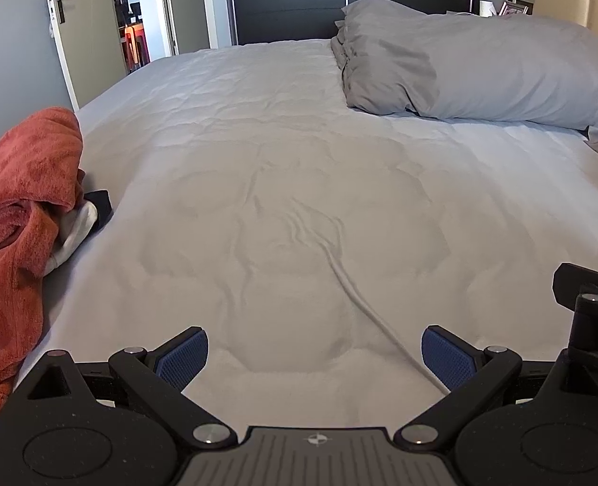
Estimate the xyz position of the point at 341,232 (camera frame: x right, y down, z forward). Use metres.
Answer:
(0.052, -0.013, 0.431)

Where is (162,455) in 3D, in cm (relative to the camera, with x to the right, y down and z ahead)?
(-2.5, 3.8, 5.2)

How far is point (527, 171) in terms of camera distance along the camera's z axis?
53.2 cm

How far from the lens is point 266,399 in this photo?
282mm

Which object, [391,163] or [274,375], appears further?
[391,163]

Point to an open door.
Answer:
(78, 10)

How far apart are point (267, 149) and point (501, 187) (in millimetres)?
401

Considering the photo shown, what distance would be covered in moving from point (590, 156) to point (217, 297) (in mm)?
820

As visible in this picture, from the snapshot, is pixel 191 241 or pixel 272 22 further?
pixel 272 22

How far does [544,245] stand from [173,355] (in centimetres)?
46.6

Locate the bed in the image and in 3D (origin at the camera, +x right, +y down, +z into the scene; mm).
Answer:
[267, 176], at (-48, -103, 540)

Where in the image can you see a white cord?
(362, 304)

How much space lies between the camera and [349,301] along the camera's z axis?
35.4 centimetres

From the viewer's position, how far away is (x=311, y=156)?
1.901ft

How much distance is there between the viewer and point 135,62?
3.313 metres

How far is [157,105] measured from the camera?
0.880 meters

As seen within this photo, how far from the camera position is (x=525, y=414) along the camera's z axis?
2.24 inches

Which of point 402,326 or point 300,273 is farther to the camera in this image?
point 300,273

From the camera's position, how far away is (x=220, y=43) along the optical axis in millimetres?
2214

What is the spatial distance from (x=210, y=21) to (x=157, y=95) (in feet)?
5.300
